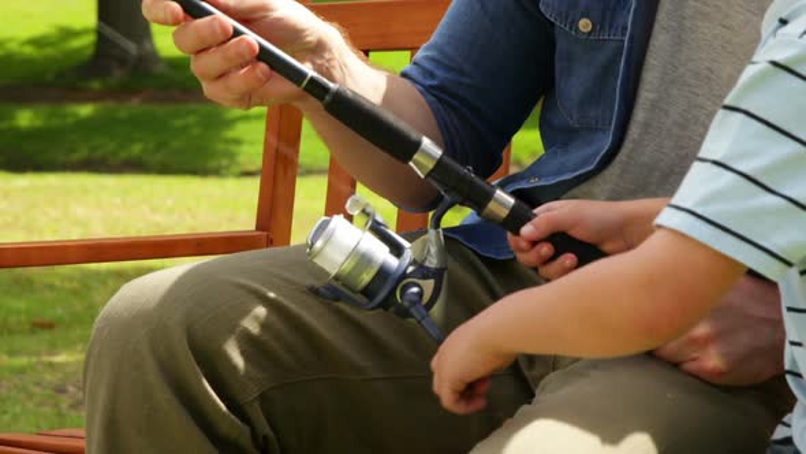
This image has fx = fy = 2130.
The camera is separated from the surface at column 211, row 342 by 68 in.
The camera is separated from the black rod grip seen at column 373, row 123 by 68 in.
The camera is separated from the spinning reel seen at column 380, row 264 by 68 in.
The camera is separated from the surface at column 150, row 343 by 67 in.
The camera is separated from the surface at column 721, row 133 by 56 in.
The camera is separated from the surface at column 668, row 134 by 71 in.
